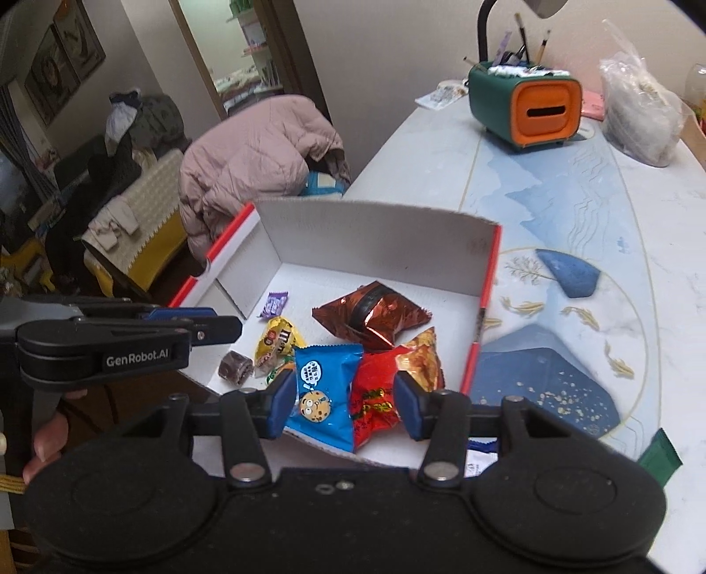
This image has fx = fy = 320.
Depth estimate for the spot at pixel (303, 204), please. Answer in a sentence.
The camera is 13.5 inches from the spot at pixel (303, 204).
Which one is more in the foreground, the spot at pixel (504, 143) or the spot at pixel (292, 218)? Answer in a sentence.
It's the spot at pixel (292, 218).
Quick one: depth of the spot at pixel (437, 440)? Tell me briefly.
Roughly 2.7 inches.
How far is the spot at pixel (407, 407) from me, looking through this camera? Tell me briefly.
Looks like 4.3 inches.
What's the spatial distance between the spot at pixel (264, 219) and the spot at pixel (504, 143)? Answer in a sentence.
That's roughly 18.1 inches.
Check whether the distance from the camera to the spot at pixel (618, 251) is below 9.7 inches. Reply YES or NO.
NO
